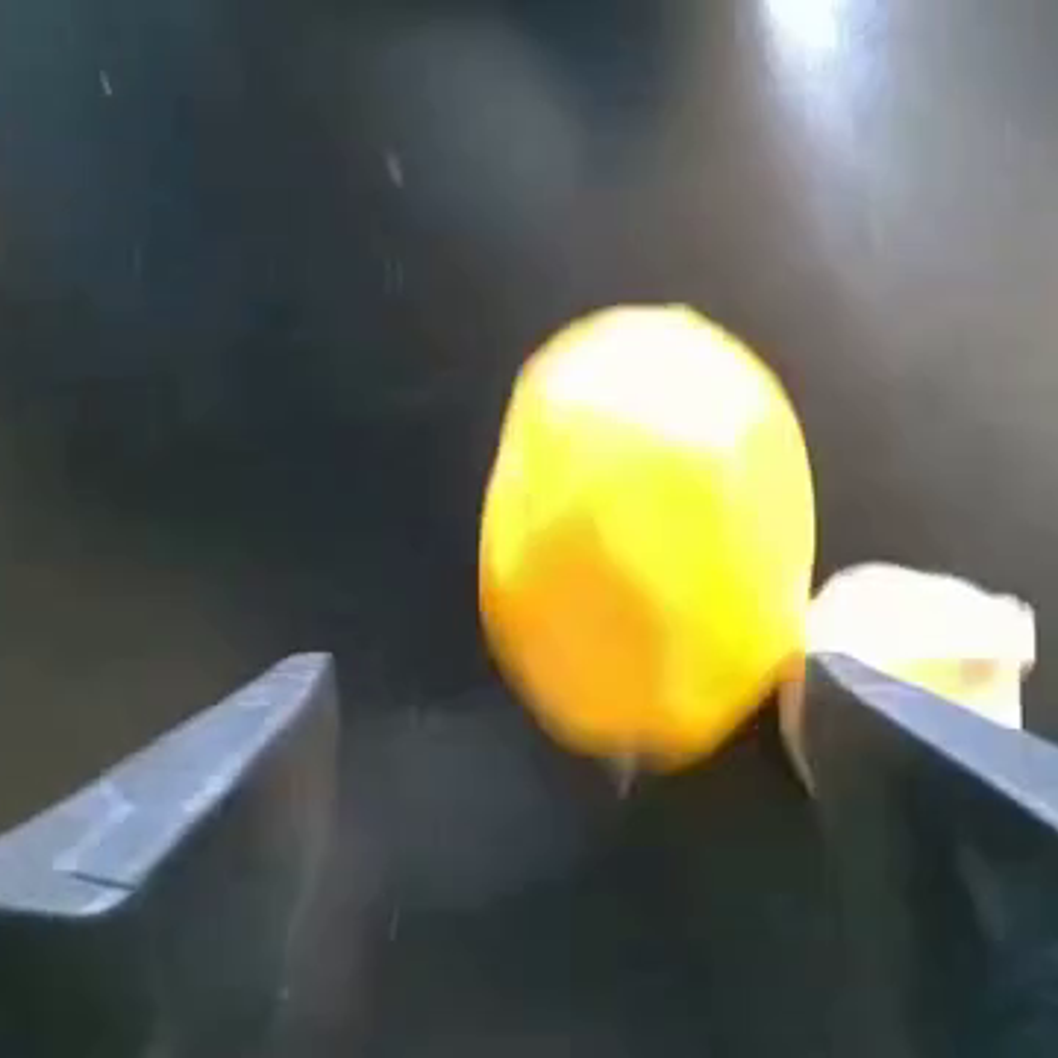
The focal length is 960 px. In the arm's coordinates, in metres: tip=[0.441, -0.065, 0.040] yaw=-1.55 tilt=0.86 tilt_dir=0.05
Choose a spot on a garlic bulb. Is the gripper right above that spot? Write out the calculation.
Garlic bulb: pixel (918, 639)
Spot straight below the gripper: (579, 731)
Error right in the image ≈ 0.048 m
Error up in the image ≈ 0.016 m
Image right, in the arm's axes = (cos(yaw), sin(yaw)) = (cos(-1.55), sin(-1.55)) = (0.021, -1.000)
Image up, in the arm's axes = (-sin(yaw), cos(yaw)) = (1.000, 0.021)
Move = error right × image right + error up × image up = 0.048 × (0.021, -1.000) + 0.016 × (1.000, 0.021) = (0.017, -0.048) m
Target = tip + move = (0.441, -0.065) + (0.017, -0.048) = (0.458, -0.113) m
Length of the move = √(0.017² + (-0.048)²) = 0.051 m
Lined up (within 0.02 m)? 0.051 ≥ 0.02, so no
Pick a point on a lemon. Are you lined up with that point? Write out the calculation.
Lemon: pixel (648, 530)
Spot straight below the gripper: (579, 731)
Error right in the image ≈ 0.007 m
Error up in the image ≈ 0.019 m
Image right, in the arm's axes = (cos(yaw), sin(yaw)) = (cos(-1.55), sin(-1.55)) = (0.021, -1.000)
Image up, in the arm's axes = (-sin(yaw), cos(yaw)) = (1.000, 0.021)
Move = error right × image right + error up × image up = 0.007 × (0.021, -1.000) + 0.019 × (1.000, 0.021) = (0.019, -0.007) m
Target = tip + move = (0.441, -0.065) + (0.019, -0.007) = (0.460, -0.072) m
Length of the move = √(0.019² + (-0.007)²) = 0.02025 m
Lined up (within 0.02 m)? 0.02025 ≥ 0.02, so no
